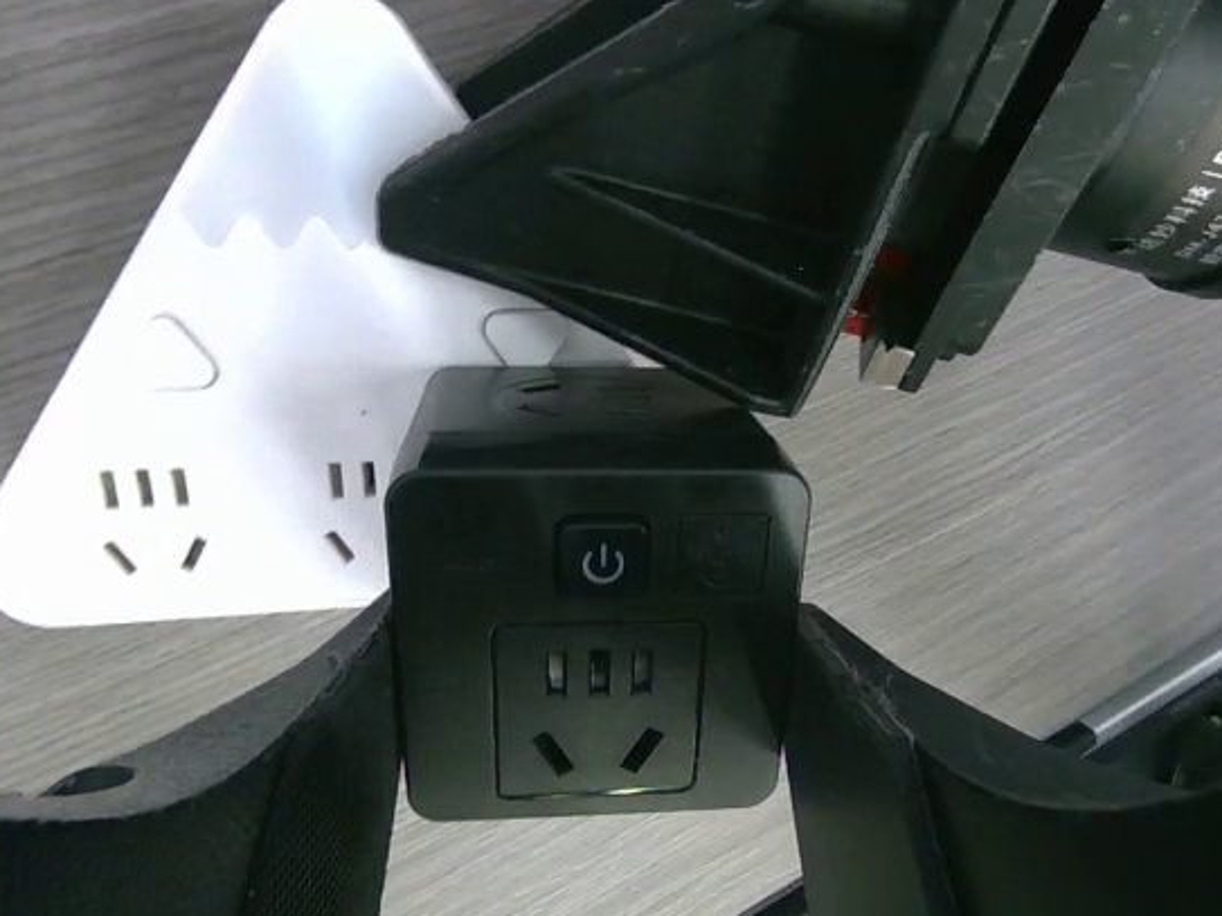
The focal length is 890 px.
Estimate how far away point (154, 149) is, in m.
0.182
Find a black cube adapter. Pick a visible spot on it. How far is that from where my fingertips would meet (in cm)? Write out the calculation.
Where the fingertips would meet: pixel (605, 610), depth ≈ 14.9 cm
Black cube adapter: pixel (601, 525), depth ≈ 11.9 cm
Forward = object depth − fingertip depth = 11.9 − 14.9 = -3.0 cm
Right of the fingertips ≈ 0.0 cm
Down from the fingertips ≈ -1.5 cm
Total distance = √(forward² + right² + down²) = √((-3.0)² + 0.0² + (-1.5)²) = 3.4 cm
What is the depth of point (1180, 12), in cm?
9.8
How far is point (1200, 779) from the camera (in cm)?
38.8
